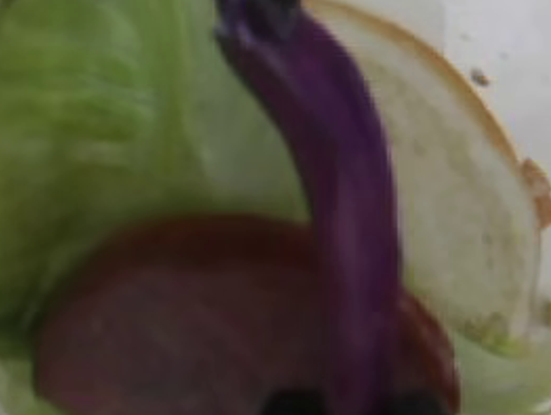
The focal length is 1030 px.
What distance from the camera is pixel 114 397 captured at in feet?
0.492

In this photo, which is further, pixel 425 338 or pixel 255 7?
pixel 425 338

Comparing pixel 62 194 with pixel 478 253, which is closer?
pixel 62 194

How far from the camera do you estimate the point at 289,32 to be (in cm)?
10.6

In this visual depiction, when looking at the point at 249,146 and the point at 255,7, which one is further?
the point at 249,146

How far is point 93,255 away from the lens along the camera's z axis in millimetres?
141

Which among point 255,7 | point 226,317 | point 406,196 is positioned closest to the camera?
point 255,7

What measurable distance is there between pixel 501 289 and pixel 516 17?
44 millimetres

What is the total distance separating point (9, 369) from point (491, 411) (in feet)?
0.250

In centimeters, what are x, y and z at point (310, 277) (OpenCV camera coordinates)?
(0.4, 0.9, 12.7)

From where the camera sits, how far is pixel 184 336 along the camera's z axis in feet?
0.447

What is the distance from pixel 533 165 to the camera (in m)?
0.176

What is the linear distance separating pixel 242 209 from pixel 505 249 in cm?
5.0

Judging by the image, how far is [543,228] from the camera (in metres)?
0.181

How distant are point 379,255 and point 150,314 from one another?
40mm

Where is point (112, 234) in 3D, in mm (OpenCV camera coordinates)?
(-22, 4, 143)

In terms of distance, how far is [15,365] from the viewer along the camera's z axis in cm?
16.1

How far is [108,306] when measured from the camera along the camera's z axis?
0.138 metres

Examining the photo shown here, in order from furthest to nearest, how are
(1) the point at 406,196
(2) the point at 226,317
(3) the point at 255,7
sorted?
(1) the point at 406,196, (2) the point at 226,317, (3) the point at 255,7

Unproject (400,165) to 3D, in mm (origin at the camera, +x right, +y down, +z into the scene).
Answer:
(19, -6, 156)

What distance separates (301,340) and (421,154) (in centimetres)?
4.0

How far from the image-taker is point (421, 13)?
6.47 inches
